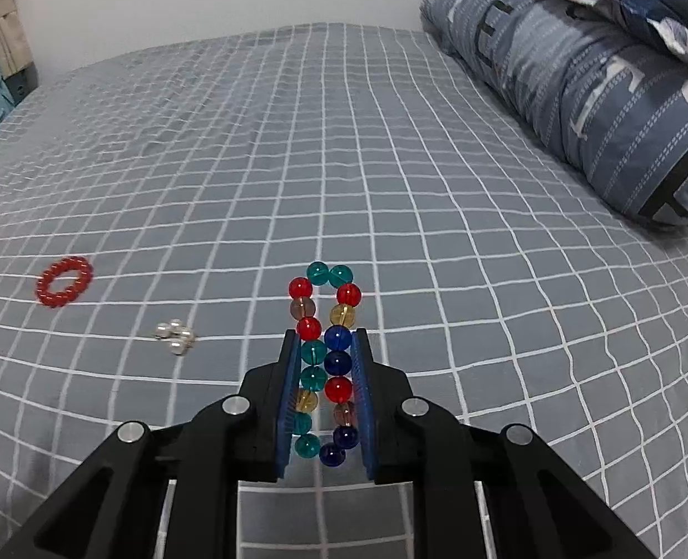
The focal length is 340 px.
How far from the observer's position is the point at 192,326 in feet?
0.813

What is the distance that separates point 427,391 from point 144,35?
3.948ft

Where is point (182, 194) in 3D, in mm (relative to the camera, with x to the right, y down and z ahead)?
(-195, -101, 374)

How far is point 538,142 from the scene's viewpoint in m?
0.511

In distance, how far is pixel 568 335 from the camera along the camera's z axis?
238mm

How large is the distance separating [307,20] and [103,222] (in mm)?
854

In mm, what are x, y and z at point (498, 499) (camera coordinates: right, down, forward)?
(31, 45, 53)

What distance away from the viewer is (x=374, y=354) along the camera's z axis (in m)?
0.238

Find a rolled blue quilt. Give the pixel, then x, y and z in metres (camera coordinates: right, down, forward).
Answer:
[598,100], at (0.342, -0.226, 0.312)

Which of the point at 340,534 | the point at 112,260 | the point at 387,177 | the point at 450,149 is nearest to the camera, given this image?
the point at 340,534

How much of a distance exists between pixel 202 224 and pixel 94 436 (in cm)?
23.5

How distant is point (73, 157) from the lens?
46.3cm

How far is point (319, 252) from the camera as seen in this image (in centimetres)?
30.8

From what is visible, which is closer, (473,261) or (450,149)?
(473,261)

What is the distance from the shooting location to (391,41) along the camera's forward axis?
0.750 meters

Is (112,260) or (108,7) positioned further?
(108,7)

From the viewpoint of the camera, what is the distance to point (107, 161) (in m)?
0.443

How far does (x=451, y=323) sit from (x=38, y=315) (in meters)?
0.385
